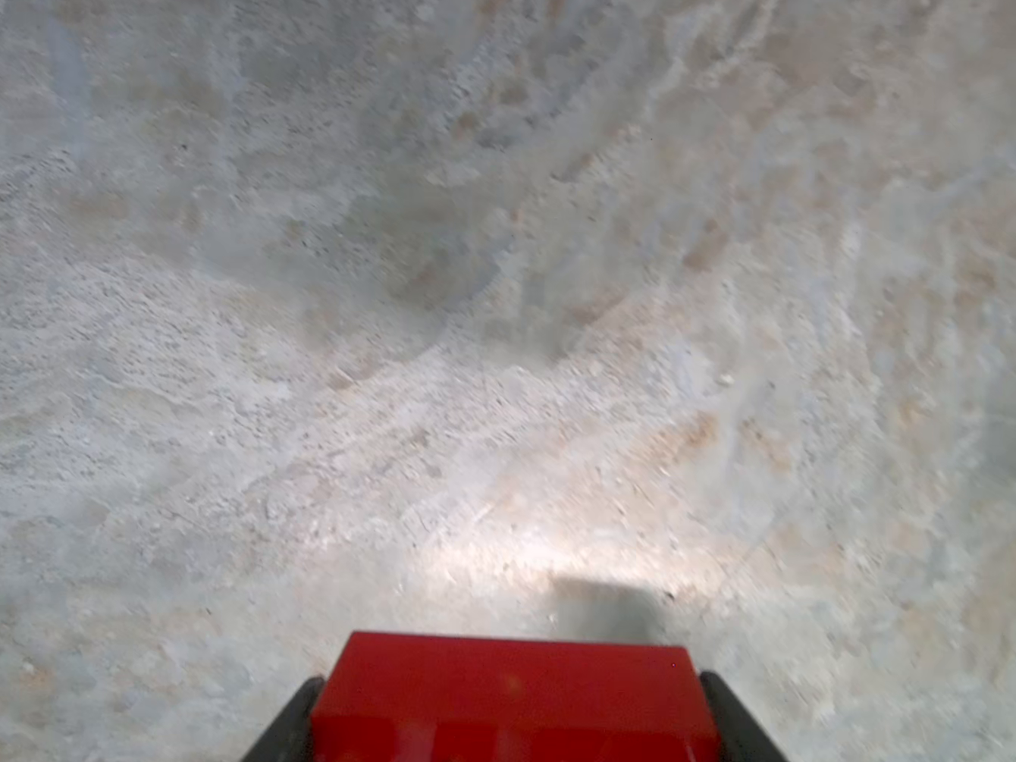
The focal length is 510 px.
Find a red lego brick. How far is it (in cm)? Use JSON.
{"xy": [483, 744], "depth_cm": 7.6}
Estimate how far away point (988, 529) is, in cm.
20.3
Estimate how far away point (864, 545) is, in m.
0.203
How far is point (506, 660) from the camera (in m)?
0.089
